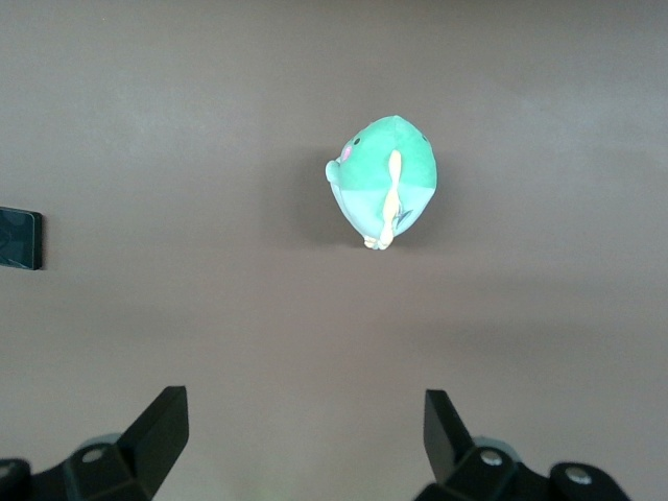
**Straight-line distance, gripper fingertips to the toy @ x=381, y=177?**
~10.6 inches

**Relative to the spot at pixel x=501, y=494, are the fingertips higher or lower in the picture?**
higher

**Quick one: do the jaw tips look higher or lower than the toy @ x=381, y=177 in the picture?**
lower

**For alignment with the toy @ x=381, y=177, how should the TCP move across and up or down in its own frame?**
2.2 inches right, 4.1 inches up

